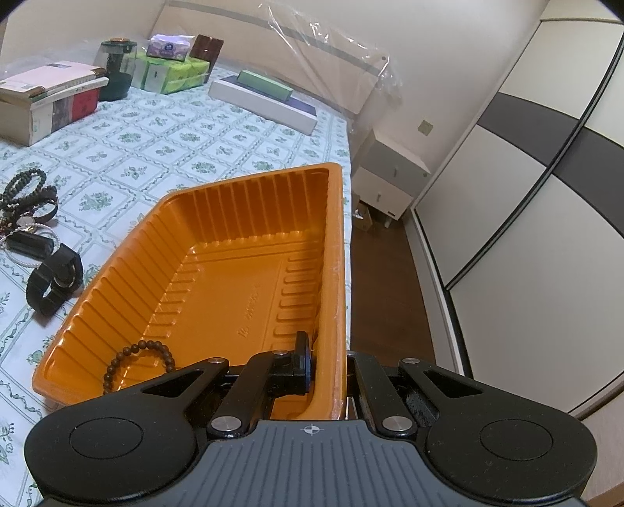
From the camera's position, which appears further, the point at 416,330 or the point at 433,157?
the point at 433,157

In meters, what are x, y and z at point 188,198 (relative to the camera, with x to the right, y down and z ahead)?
(-0.132, -0.077, 0.288)

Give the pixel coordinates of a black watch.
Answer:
[55,281]

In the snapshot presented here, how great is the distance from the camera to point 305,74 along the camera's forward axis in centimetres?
146.1

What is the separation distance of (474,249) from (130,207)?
1.38m

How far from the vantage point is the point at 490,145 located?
1.33m

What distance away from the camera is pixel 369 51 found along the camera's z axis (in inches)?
53.55

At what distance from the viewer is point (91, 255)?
24.4cm

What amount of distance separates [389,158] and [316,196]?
57.54 inches

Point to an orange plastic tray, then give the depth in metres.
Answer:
(234, 273), 0.245 metres

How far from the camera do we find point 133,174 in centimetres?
36.1

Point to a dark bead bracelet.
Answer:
(137,361)

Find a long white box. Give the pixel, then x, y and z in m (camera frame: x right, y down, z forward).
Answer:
(265, 101), at (-0.137, -0.498, 0.759)

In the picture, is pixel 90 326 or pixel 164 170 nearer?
pixel 90 326

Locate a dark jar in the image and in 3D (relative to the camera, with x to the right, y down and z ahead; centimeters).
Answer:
(115, 70), at (-47.2, -47.9, 45.5)

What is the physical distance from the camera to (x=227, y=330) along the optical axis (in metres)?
0.20

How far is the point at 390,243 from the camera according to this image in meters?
1.74

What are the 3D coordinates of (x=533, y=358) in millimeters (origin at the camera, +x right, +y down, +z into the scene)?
(753, 301, 744)

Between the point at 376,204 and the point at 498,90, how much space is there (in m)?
1.20

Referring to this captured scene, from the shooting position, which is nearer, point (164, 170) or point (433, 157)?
point (164, 170)

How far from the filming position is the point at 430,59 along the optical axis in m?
1.36

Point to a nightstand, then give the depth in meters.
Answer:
(390,176), 1.605 meters

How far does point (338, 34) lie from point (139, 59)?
1.28m
